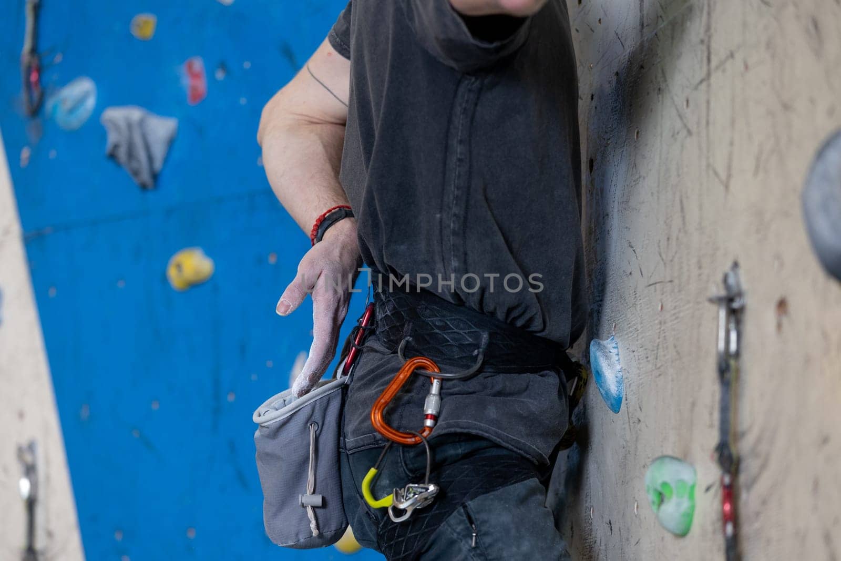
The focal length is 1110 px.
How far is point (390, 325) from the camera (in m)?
1.407
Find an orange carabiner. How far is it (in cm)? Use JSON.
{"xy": [393, 392], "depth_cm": 131.7}
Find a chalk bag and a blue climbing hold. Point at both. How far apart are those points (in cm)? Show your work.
Chalk bag: at (301, 467), depth ≈ 141.5 cm
Blue climbing hold: at (607, 371), depth ≈ 137.7 cm
Difference across the image ≈ 40.4 cm
Depth difference = 141.5 - 137.7 = 3.8 cm
Distance = √(difference across the image² + depth difference²) = √(40.4² + 3.8²) = 40.6 cm
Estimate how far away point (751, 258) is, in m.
1.037
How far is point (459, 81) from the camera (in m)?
1.194
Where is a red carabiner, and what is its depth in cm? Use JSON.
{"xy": [358, 340], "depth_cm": 146.8}
